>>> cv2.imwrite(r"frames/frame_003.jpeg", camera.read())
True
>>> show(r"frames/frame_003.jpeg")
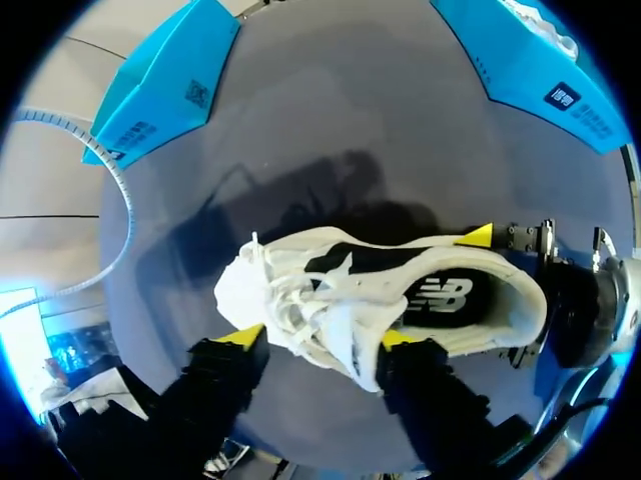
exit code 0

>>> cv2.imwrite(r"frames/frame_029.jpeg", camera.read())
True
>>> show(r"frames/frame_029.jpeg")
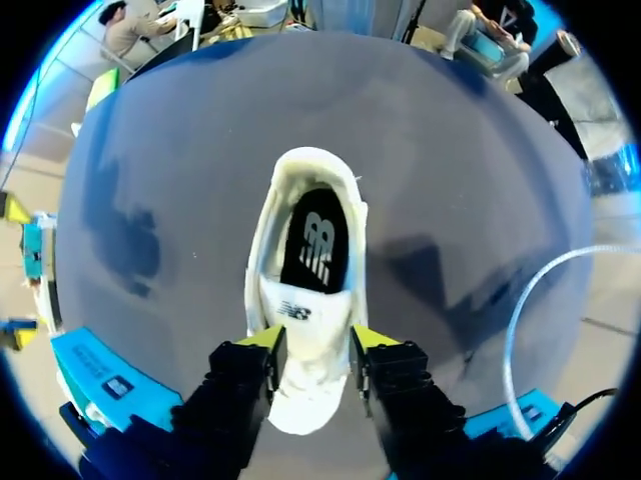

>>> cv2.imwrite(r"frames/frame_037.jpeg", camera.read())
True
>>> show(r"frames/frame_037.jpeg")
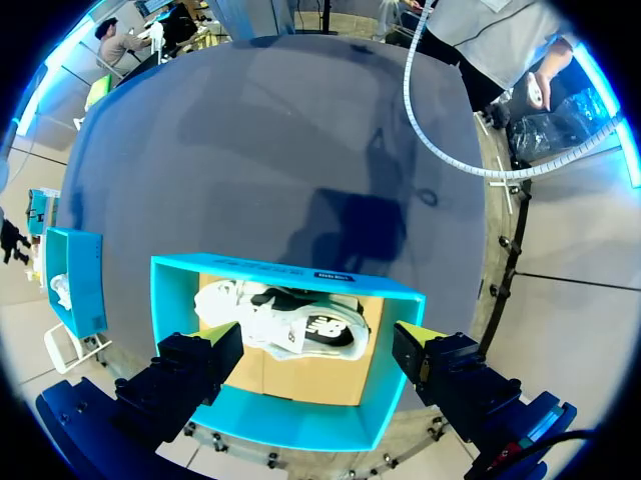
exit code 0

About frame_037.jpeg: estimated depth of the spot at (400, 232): 37.1cm
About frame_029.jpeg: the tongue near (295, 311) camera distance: 11.7cm
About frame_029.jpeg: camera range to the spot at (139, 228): 23.2cm
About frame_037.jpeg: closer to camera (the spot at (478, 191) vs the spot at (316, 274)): the spot at (316, 274)
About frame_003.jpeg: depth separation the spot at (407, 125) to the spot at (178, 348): 11.3cm
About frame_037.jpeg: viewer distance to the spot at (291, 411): 32.3cm
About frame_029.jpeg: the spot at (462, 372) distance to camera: 21.3cm
